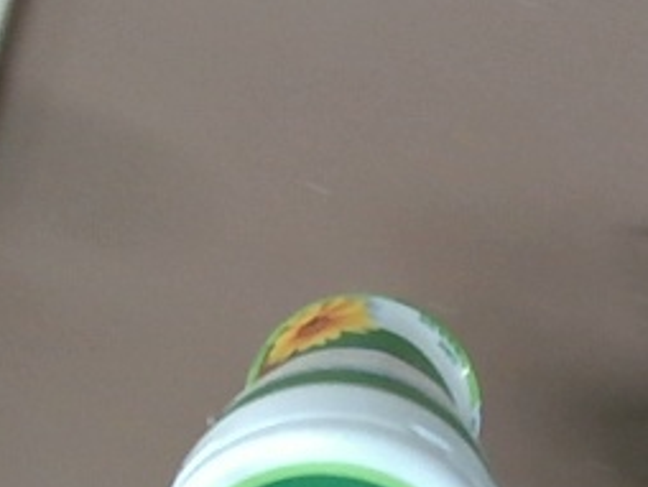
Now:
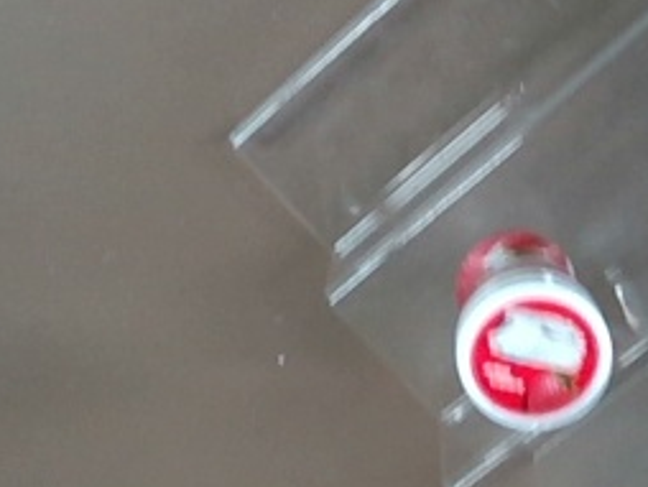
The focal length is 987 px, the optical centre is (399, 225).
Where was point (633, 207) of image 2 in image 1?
out of view
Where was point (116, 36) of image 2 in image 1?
[599, 64]
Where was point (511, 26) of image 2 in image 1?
out of view
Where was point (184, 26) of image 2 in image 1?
out of view
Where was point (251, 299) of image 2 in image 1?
[585, 433]
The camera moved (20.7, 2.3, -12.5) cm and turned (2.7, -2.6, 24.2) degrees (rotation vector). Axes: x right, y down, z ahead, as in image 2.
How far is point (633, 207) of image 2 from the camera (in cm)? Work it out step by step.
Match in image 1: out of view, so can't triangulate
Estimated depth ≈ 50.6 cm
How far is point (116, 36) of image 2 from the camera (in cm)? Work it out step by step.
Match in image 1: (599, 64)
Lens distortion: small
Without the rotation = (599, 64) rotated by (-2.7, 2.6, -24.2) degrees = (569, 32)
Disparity in x = 569 − 116 = 453 px
Pixels from centre = 569 − 399 = 170 px
Depth = (focal length × move right − pixels from centre × move ahead) ÷ disparity = (987 × 20.7 − 170 × (-12.5)) ÷ 453 = (20430.9 − (-2125)) ÷ 453 = 22555.9 ÷ 453 = 49.8 cm
